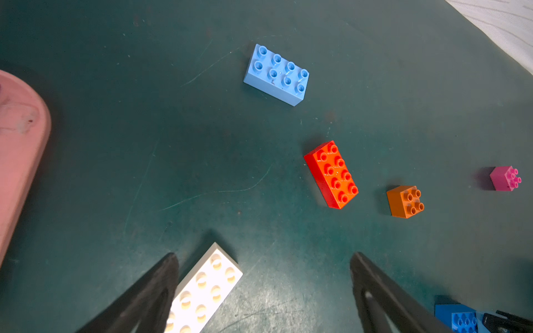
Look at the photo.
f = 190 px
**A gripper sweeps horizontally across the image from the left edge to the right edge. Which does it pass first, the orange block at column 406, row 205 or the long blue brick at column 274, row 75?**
The long blue brick.

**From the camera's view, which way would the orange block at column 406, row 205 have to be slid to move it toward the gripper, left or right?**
Left.

